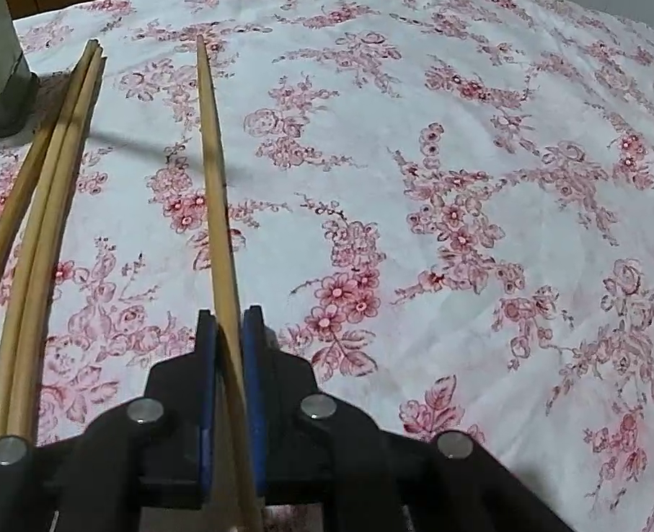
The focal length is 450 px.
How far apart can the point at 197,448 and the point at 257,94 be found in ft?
0.573

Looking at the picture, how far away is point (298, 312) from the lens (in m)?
0.139

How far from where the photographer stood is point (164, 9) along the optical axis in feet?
0.831

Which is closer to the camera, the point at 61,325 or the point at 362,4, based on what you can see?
the point at 61,325

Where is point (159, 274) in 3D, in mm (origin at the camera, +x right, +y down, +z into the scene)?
(-55, 3, 140)

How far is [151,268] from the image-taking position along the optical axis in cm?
14.1

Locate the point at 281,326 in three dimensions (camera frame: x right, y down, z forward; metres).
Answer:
(-0.014, 0.019, 0.135)

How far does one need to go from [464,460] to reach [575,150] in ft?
0.633

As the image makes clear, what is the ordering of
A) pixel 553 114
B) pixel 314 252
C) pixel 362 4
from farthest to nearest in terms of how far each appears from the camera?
pixel 362 4 > pixel 553 114 > pixel 314 252

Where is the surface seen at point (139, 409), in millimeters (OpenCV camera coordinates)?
(-34, 28, 76)

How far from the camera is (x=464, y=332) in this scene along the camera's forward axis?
0.140 m

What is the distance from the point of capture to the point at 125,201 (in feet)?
0.513

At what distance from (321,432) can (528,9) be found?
40.0cm

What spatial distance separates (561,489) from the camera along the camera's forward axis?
4.43 inches

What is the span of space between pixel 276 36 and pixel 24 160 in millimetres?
161

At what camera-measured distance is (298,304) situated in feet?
0.462

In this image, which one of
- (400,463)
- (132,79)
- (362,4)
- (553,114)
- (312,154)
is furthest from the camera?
(362,4)

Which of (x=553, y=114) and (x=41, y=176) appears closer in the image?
(x=41, y=176)

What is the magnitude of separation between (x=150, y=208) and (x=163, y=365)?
8.2cm

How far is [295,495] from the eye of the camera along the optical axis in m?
0.073

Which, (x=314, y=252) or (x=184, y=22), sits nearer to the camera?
(x=314, y=252)

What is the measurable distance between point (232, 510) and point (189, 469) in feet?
0.149

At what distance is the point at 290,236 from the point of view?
0.511 ft
